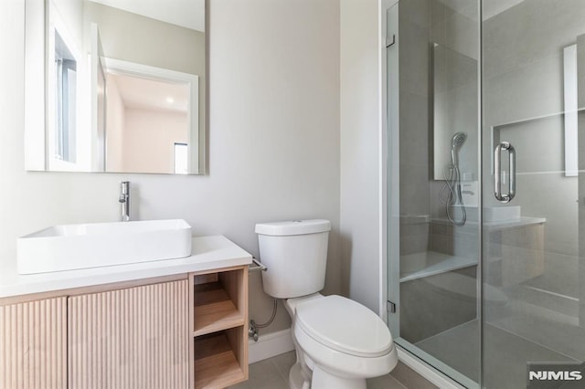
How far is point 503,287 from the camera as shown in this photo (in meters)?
1.43

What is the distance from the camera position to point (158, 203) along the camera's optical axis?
1304 millimetres

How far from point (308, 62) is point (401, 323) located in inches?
66.6

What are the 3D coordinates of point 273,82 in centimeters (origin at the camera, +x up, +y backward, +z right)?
(68, -159, -11)

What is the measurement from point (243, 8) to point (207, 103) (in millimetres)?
609

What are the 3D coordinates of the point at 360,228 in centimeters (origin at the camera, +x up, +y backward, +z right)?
(-22, -168, 44)

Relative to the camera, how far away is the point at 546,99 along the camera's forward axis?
1372 millimetres

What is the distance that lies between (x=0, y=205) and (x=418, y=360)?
1.99m

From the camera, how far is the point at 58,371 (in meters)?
0.77

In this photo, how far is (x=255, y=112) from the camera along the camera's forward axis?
1.54 metres

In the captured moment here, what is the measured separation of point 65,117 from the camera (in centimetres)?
114

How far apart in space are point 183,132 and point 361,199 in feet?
3.67

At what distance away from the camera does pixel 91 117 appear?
1182 millimetres

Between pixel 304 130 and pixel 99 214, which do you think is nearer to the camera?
pixel 99 214

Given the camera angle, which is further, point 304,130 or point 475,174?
point 304,130

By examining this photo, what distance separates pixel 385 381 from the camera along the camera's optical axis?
1.40m

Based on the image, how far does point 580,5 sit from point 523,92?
408 millimetres

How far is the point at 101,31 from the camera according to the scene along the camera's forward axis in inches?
47.0

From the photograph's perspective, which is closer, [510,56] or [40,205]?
[40,205]

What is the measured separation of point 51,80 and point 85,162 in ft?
1.19

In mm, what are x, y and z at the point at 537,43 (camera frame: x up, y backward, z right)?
(810, -1395, 1313)
